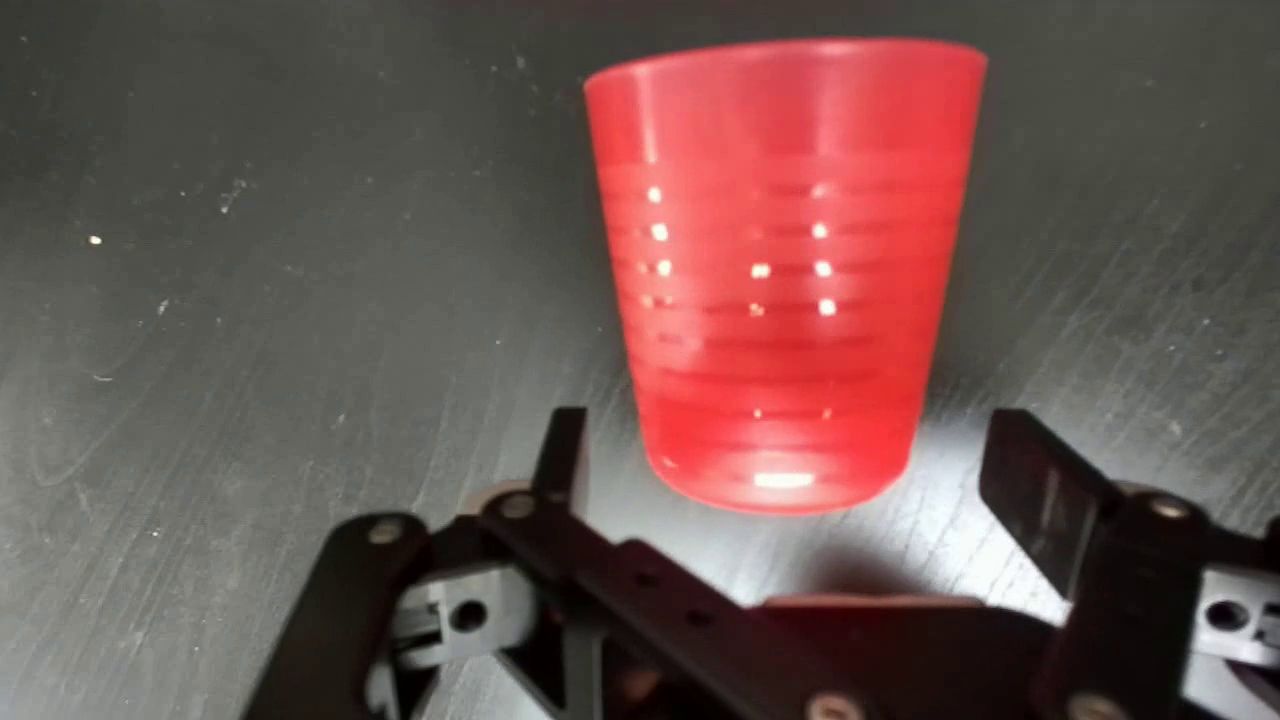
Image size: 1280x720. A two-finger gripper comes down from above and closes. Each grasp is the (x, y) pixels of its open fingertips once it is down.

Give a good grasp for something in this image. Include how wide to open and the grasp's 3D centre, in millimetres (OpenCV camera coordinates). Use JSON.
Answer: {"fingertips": [[563, 292], [994, 309]], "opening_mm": 88, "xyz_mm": [26, -13, 152]}

